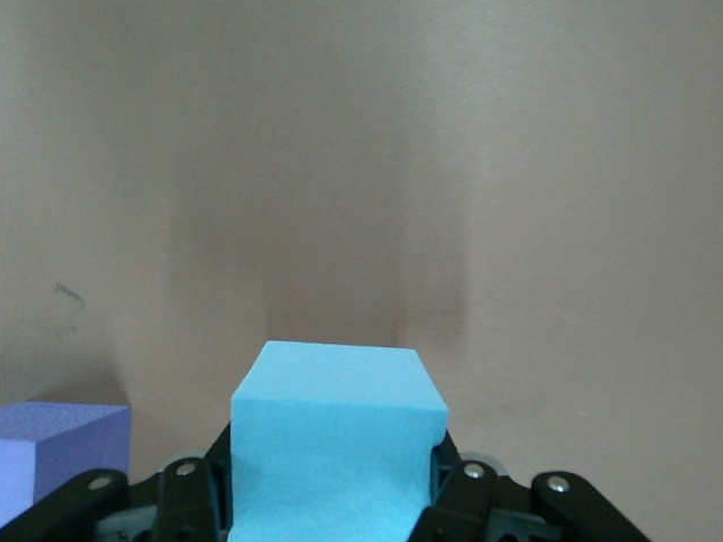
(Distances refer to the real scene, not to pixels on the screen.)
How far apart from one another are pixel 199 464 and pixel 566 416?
0.168m

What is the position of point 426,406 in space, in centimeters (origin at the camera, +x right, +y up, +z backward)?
(1.8, -3.7, -12.2)

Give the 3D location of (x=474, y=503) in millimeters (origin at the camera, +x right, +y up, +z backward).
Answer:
(25, -52, -97)

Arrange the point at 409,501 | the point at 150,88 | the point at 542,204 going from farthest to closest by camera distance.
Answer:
the point at 150,88 → the point at 542,204 → the point at 409,501

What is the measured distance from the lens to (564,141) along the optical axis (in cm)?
21.7

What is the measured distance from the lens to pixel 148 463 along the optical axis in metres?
0.223

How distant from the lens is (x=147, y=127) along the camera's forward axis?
0.236 metres

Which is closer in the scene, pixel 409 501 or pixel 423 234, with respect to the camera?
pixel 409 501

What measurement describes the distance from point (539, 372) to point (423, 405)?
4.39 inches

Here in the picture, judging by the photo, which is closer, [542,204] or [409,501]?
[409,501]

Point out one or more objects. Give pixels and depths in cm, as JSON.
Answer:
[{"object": "light blue block", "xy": [336, 438], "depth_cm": 11.9}]

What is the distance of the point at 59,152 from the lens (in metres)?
0.239

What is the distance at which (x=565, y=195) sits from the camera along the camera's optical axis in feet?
0.706

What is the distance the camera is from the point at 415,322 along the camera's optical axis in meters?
0.217

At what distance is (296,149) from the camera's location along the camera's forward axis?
22.8 centimetres

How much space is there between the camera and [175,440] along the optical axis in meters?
0.222

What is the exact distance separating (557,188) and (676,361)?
9.9 cm

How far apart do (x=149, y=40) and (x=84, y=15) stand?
1.59 inches
